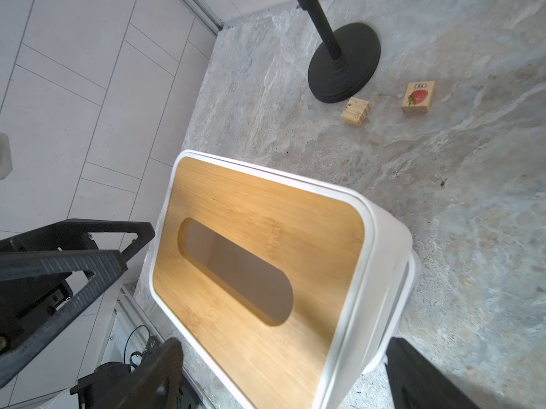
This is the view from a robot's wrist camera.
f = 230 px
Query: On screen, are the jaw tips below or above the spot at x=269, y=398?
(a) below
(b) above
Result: b
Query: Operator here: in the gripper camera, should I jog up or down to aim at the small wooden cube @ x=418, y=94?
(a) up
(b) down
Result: a
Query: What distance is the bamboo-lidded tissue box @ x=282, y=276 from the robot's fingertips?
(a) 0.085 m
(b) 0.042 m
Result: b
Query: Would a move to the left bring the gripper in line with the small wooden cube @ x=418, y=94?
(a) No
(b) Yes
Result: a
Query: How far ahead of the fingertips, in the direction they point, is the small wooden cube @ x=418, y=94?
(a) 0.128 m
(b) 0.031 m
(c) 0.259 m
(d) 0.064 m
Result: c
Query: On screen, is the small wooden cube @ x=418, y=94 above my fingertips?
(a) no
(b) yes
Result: b
